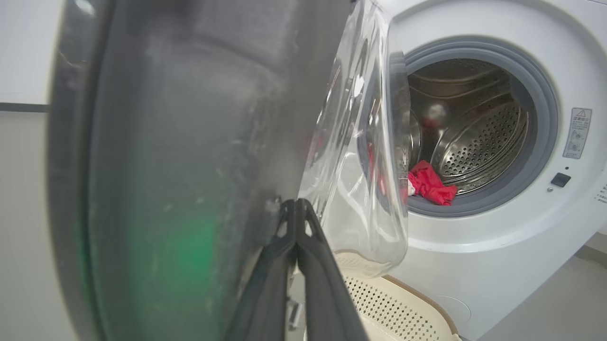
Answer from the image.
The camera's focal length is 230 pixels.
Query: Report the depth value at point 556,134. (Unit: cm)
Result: 36.2 centimeters
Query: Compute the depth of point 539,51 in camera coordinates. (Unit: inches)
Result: 12.8 inches
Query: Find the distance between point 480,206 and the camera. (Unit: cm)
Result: 45.7 centimeters
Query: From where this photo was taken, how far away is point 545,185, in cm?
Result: 39.7 centimeters
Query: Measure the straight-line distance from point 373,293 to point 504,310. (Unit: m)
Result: 0.286 meters
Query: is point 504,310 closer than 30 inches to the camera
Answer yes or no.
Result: yes
